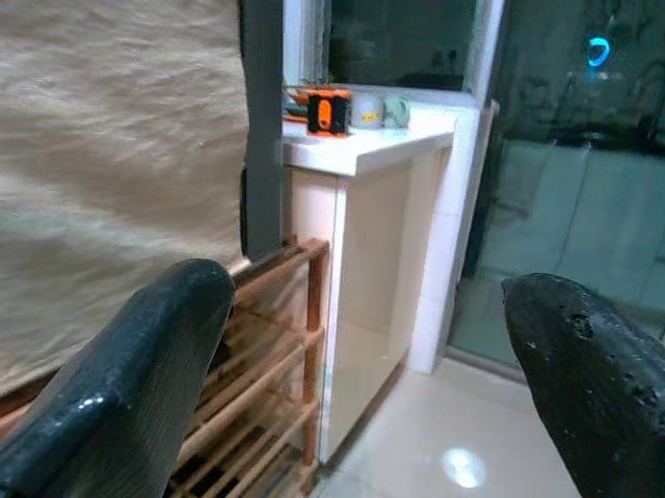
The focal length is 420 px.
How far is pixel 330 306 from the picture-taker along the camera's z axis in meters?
0.781

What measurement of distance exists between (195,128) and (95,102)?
0.103 metres

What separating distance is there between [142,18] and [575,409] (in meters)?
0.415

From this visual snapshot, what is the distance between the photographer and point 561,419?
0.078 meters

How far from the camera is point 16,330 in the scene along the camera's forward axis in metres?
0.331

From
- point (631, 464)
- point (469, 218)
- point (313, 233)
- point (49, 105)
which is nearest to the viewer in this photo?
point (631, 464)

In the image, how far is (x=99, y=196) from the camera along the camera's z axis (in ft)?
1.191

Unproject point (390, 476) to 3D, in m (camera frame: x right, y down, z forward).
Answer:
(0.136, 0.537, 0.954)

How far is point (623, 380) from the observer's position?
0.206ft

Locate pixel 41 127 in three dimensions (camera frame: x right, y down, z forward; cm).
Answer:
(-21.7, -8.6, 31.3)

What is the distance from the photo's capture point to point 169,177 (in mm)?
418

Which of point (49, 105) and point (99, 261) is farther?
point (99, 261)

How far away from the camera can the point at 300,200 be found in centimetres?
73.8

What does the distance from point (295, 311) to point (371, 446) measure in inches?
17.99

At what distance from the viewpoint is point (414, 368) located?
1.272 metres

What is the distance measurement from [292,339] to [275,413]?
0.164 m

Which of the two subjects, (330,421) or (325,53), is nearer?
(330,421)
